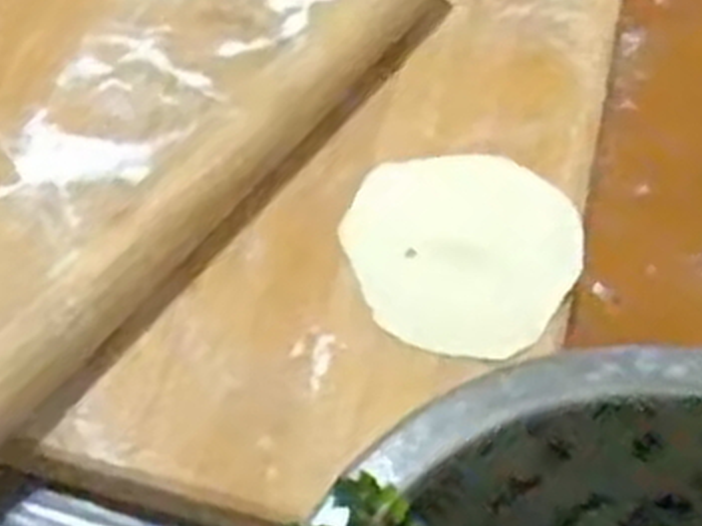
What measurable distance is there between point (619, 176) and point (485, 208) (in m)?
0.06

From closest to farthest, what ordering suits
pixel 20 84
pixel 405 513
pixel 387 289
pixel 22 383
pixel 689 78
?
pixel 405 513
pixel 22 383
pixel 387 289
pixel 20 84
pixel 689 78

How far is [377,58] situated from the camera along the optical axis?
43.5 centimetres

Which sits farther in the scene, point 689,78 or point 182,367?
point 689,78

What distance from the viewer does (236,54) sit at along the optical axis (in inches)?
17.12

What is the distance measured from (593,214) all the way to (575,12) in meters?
0.08

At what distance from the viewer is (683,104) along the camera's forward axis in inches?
18.30

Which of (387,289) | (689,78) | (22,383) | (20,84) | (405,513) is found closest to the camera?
(405,513)

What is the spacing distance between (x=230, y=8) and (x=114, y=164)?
0.266ft

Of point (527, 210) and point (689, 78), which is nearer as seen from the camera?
point (527, 210)

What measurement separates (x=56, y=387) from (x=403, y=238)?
0.12 m

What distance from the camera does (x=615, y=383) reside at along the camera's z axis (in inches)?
11.98

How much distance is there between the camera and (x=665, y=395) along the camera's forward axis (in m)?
0.30

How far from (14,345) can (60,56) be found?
0.431 ft

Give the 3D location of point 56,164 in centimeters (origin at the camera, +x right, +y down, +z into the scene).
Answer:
(-9.6, -3.2, 40.7)

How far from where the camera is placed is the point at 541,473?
1.028 feet

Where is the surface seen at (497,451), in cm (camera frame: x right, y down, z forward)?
(3.4, 4.4, 30.2)

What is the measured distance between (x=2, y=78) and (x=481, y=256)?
175 mm

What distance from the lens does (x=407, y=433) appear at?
29.0cm

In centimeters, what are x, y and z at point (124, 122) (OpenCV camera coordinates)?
(-7.6, -4.7, 41.8)

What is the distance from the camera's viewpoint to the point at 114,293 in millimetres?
359

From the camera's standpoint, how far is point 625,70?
18.60 inches

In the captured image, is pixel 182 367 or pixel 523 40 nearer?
pixel 182 367
